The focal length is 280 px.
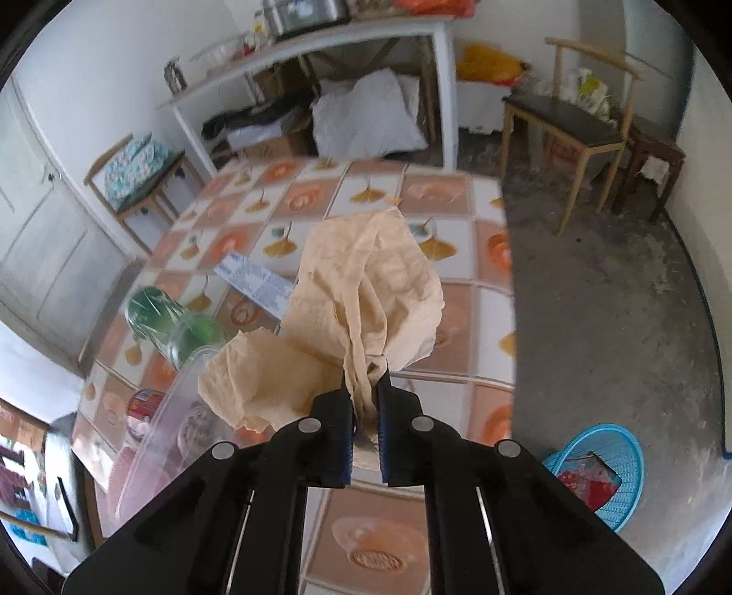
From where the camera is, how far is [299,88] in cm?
143.0

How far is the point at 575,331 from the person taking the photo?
0.655 m

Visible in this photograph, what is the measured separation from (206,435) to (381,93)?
1.425 meters

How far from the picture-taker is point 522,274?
80.0 centimetres

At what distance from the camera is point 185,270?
38.8cm

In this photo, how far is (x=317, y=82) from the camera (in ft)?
3.874

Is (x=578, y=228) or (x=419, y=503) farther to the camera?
(x=578, y=228)

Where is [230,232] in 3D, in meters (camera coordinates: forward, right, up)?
(0.414, -0.216, 0.114)

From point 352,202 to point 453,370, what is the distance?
269mm

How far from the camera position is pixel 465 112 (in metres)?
1.236

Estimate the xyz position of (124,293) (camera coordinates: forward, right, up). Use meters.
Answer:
(1.256, -1.456, 0.057)

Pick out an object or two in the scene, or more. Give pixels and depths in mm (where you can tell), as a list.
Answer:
- tiled table (458, 321): 250 mm
- green bottle (174, 321): 239 mm
- crumpled beige paper napkin (366, 293): 102 mm
- blue trash basket (600, 476)
- blue-white box (256, 279): 269 mm

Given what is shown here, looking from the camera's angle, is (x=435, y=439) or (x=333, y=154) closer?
(x=435, y=439)

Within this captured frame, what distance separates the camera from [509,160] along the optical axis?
44.95 inches

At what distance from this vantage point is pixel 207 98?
1.343 meters

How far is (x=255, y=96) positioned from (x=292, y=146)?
28.59 inches

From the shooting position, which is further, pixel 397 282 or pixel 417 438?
pixel 397 282

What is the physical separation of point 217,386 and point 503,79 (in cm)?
185.5
